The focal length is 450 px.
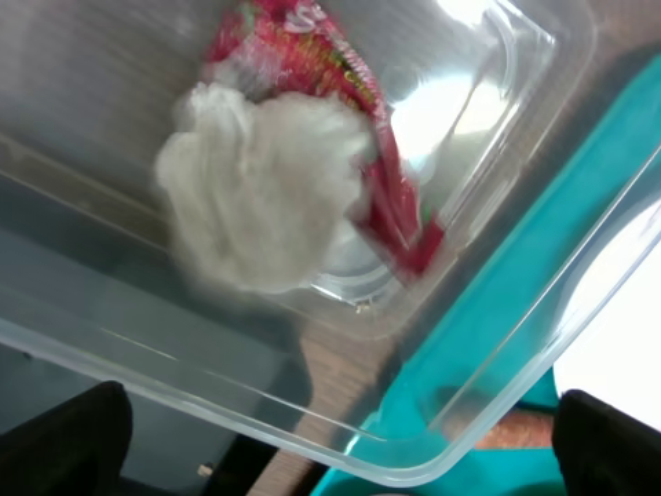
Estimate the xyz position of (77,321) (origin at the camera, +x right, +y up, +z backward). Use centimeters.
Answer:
(-13.2, -3.9, -23.7)

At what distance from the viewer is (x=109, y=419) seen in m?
0.088

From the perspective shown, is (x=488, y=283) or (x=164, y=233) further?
(x=488, y=283)

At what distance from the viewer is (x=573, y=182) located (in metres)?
0.222

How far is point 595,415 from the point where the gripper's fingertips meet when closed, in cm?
4.9

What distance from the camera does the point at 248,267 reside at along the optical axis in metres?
0.188

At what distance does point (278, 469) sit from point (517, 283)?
0.189 m

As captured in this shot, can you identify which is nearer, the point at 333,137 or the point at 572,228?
the point at 333,137

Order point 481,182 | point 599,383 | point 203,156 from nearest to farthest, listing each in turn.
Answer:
point 203,156
point 481,182
point 599,383

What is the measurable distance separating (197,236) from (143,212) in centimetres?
4.4

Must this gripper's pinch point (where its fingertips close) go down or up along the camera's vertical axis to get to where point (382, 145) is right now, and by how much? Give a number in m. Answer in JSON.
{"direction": "up", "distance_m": 0.076}

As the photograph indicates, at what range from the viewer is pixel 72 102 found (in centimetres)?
19.8

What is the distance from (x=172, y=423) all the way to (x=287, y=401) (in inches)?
2.75

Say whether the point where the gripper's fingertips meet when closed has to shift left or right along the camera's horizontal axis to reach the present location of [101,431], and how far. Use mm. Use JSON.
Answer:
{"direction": "left", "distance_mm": 45}

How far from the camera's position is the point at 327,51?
0.175 m

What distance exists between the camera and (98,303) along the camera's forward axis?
23.6cm

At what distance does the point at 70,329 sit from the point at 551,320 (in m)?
0.260

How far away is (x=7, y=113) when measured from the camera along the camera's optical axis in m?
0.199

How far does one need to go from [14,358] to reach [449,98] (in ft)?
0.876

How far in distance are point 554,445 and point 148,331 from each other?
0.684 feet

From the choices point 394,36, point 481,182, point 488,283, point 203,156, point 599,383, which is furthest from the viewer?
point 599,383

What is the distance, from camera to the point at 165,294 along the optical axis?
0.236 meters

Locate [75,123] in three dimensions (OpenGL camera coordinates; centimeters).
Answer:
(-11.4, 5.6, -20.2)

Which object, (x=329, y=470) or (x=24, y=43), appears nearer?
(x=24, y=43)

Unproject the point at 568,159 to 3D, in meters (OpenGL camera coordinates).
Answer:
(0.116, 0.043, -0.215)

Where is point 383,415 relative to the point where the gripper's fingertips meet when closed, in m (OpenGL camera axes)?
(0.031, -0.068, -0.177)

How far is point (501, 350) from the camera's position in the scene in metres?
0.257
